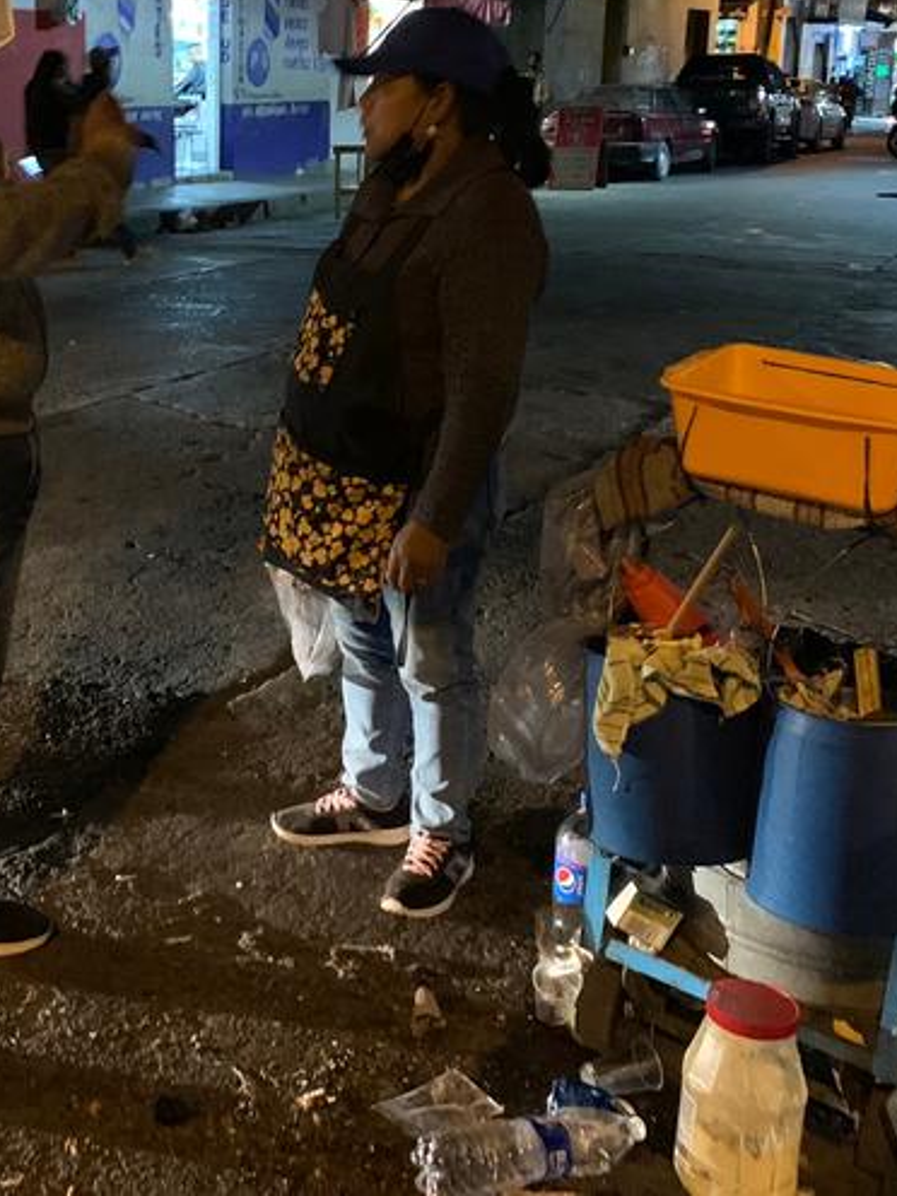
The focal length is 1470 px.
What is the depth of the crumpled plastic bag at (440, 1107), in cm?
253.5
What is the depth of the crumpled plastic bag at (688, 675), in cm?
237.3
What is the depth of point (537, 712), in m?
2.723
